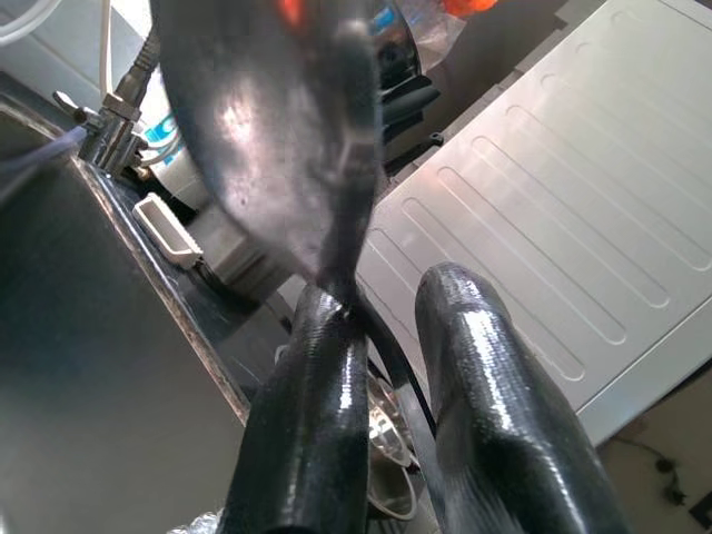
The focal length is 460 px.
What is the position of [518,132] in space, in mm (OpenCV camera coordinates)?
(277, -232, 760)

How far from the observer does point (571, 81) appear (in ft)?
2.474

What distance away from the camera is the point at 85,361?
0.376 m

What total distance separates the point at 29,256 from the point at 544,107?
30.25 inches

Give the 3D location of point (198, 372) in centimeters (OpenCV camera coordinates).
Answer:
(-12.8, 8.4, 35.2)

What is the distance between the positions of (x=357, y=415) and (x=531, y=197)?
2.433 feet

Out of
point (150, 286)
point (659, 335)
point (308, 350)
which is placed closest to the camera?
point (308, 350)

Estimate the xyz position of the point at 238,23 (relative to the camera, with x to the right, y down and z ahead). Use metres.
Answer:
(-0.021, -0.042, 0.076)

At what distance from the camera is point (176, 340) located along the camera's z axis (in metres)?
0.364

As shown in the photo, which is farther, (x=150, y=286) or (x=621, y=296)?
(x=621, y=296)

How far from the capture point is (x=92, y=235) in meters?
0.411

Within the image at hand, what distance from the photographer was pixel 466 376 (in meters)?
0.063

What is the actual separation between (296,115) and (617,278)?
0.730m

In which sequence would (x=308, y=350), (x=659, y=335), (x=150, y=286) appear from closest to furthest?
(x=308, y=350) < (x=150, y=286) < (x=659, y=335)

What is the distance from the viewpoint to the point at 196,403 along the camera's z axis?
345 mm

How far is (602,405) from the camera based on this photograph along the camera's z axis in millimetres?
648

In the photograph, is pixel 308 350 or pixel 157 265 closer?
pixel 308 350

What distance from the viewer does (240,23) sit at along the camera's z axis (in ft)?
0.248

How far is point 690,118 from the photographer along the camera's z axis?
0.695 metres

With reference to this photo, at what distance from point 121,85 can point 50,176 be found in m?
0.197

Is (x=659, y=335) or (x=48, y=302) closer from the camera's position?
(x=48, y=302)

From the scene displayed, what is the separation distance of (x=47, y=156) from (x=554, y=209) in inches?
27.36

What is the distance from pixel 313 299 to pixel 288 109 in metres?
0.035
